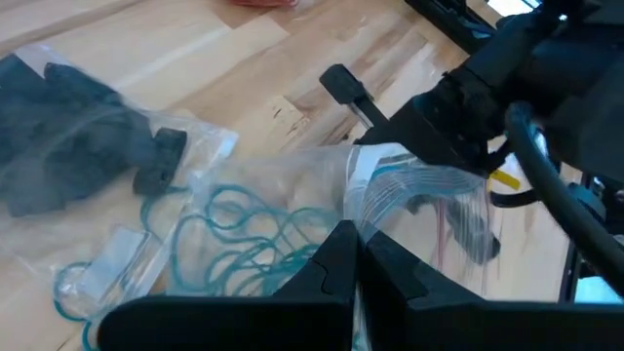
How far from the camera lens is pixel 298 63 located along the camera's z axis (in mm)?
352

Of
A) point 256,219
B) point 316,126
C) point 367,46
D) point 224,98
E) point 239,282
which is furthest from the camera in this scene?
point 367,46

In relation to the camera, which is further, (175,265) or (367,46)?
(367,46)

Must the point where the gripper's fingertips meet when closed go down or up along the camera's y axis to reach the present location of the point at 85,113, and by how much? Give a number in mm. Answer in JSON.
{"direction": "up", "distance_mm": 62}

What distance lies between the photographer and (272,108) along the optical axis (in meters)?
0.313

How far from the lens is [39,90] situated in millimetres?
204

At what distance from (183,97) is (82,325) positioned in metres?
0.190

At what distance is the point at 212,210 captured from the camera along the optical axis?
256 mm

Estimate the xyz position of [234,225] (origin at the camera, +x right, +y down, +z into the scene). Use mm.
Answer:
(-66, 39, 260)

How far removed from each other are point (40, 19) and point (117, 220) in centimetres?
20.1

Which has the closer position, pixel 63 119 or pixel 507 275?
pixel 63 119

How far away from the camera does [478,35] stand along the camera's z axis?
46.2 centimetres

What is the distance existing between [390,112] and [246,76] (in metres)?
0.166

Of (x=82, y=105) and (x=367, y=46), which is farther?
(x=367, y=46)

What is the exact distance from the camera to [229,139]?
0.876 ft

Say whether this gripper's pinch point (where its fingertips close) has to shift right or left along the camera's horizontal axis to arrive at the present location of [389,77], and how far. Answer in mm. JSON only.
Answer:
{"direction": "right", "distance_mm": 83}

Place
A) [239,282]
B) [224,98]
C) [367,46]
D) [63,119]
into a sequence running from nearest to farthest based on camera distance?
1. [63,119]
2. [239,282]
3. [224,98]
4. [367,46]

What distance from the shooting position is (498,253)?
32.5 cm

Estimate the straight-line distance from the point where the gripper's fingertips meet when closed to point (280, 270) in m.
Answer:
0.164

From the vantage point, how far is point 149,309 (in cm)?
3.4

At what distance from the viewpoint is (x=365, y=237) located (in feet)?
0.285

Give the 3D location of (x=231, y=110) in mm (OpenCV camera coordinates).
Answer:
(-79, -63, 296)

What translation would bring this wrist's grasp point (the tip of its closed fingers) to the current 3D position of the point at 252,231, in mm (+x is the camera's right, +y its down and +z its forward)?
(-63, 25, 154)

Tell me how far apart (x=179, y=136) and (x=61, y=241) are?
4.23 inches

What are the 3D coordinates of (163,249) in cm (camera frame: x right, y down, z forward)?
(-10.8, 5.1, 22.4)

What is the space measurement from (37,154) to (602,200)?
0.684 m

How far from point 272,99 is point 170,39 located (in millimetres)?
116
